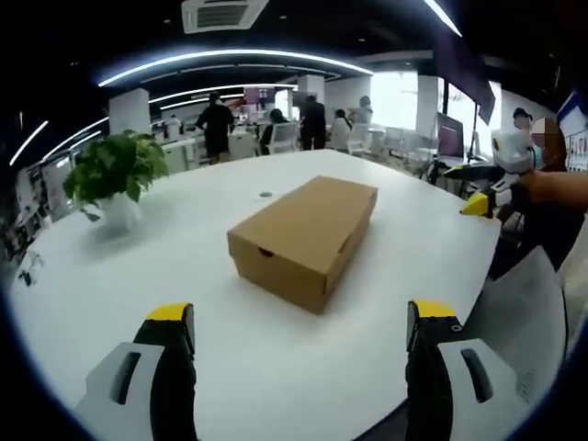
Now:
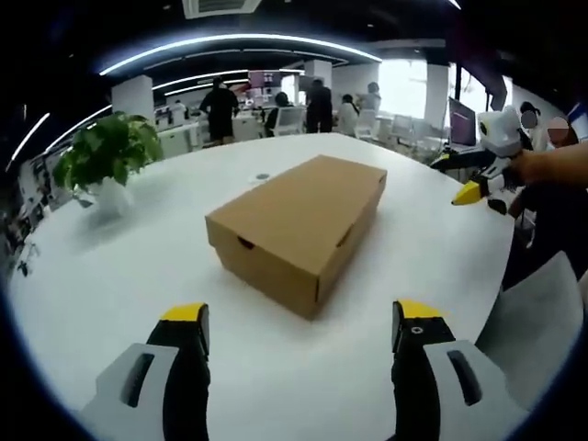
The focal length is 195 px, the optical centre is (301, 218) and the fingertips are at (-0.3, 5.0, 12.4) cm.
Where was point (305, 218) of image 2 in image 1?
[312, 231]
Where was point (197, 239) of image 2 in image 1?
[210, 252]
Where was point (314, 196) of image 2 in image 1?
[318, 213]
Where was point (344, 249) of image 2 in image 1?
[343, 255]
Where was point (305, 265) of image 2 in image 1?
[315, 266]
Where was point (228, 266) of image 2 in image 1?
[243, 273]
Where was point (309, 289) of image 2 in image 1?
[316, 288]
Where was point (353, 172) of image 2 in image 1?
[349, 191]
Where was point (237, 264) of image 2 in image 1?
[251, 270]
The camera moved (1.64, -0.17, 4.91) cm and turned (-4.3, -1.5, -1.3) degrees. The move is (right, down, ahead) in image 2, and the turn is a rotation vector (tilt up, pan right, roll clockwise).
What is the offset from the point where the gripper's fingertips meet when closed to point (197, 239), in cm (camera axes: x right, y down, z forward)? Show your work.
Same point in image 1: (210, 252)
Lens distortion: too large to triangulate
Depth by eye ≈ 31.7 cm
Right of the camera ≈ -18.8 cm
Down from the camera ≈ 3.7 cm
From the fingertips = (right, down, depth) - fingertips = (-18.8, 3.7, 31.7) - (-0.3, 5.0, 12.4) = (-18.5, -1.3, 19.3) cm
Between the fingers? no
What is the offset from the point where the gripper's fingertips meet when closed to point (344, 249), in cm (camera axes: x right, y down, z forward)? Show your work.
Same point in image 1: (343, 255)
Lens distortion: small
Corrected for the turn = (343, 255) rotated by (4.3, 1.5, 1.3) degrees = (347, 241)
Parallax in y = 241 - 249 = -8 px, too small to triangulate
Depth by eye ≈ 20.3 cm
Right of the camera = (x - centre x) · depth / focal length = (344 - 301) · 20.3 / 195 = 4.5 cm
Down from the camera = (y - centre y) · depth / focal length = (249 - 218) · 20.3 / 195 = 3.2 cm
From the fingertips = (right, down, depth) - fingertips = (4.5, 3.2, 20.3) - (-0.3, 5.0, 12.4) = (4.8, -1.8, 7.9) cm
Between the fingers? no
